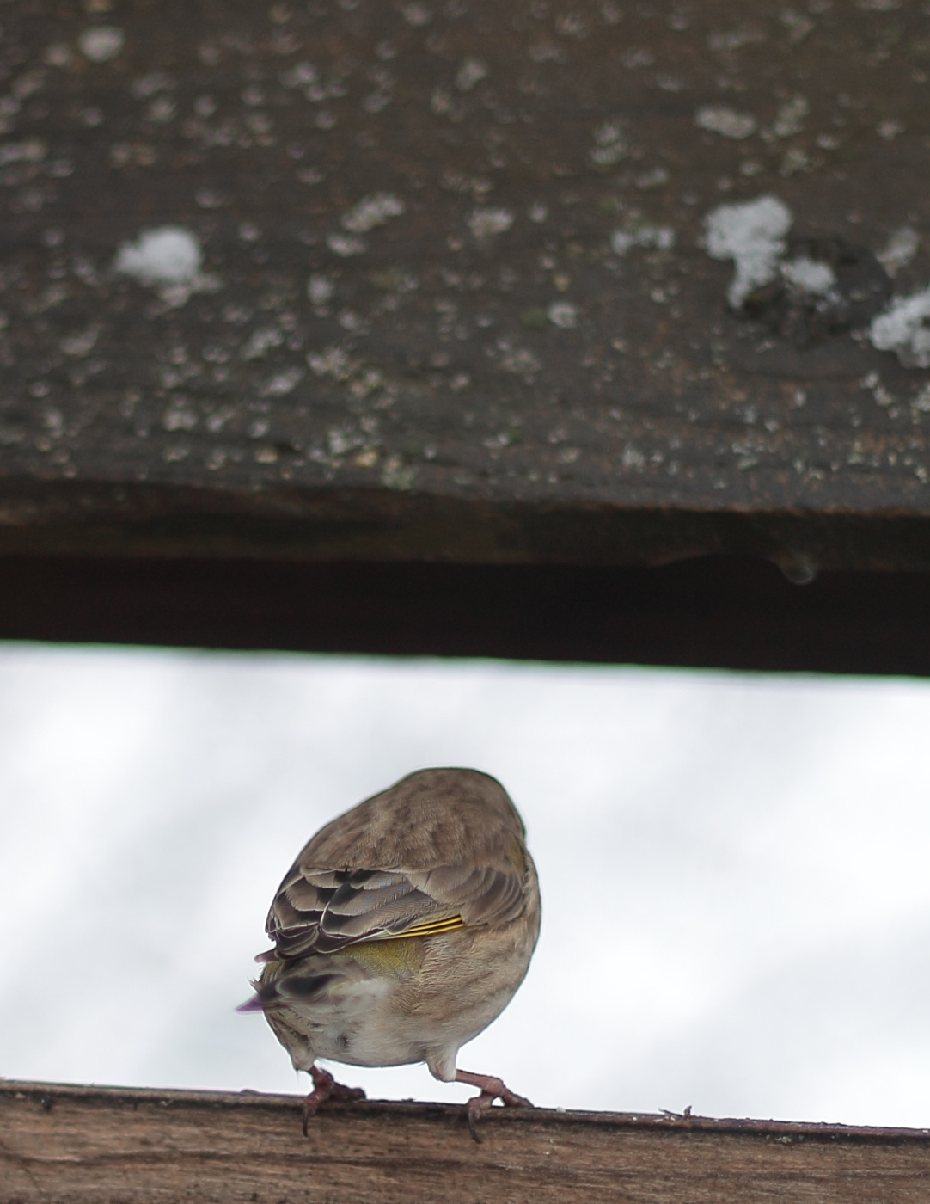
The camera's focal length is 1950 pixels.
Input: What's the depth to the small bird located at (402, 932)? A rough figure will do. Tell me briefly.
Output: In this image, the depth of the small bird located at (402, 932) is roughly 0.47 metres.
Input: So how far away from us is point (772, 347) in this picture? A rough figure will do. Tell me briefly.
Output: Point (772, 347) sits 0.33 metres from the camera.
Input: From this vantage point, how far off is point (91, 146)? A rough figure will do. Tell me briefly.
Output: Point (91, 146) has a depth from the camera of 0.34 metres.
